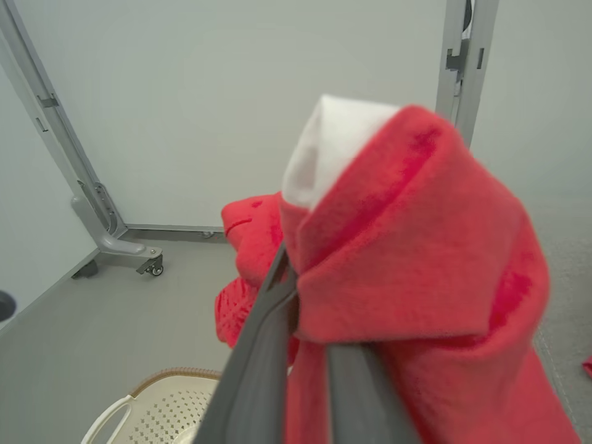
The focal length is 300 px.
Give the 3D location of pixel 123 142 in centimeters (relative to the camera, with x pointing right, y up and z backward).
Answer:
(-47.9, 22.0, -82.7)

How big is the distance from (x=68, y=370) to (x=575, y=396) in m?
0.881

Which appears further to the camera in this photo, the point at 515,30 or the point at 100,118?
the point at 100,118

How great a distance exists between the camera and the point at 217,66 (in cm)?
65.9

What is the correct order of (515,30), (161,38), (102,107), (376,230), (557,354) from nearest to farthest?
(376,230), (557,354), (515,30), (161,38), (102,107)

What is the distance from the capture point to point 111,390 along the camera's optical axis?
61.8 cm

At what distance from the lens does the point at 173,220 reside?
3.122ft

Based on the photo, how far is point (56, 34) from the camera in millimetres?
691

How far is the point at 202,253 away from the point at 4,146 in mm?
546

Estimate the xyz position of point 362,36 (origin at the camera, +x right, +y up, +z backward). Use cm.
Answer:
(12.6, 35.3, -57.0)

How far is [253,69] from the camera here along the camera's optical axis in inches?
25.45

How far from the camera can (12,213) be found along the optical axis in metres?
0.678

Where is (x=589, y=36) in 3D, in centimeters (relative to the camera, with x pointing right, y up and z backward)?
(49.6, 31.4, -48.2)

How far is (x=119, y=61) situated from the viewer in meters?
0.698

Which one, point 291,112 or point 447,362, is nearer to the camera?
point 447,362

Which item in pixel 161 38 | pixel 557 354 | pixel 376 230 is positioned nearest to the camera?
pixel 376 230

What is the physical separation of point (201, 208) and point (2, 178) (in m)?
0.458

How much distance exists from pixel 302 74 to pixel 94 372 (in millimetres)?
794

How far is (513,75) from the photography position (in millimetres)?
544

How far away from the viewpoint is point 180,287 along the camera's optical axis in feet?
2.761

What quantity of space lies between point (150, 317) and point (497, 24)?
96.9 cm

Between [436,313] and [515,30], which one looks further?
[515,30]

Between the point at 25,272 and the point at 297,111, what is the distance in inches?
30.02
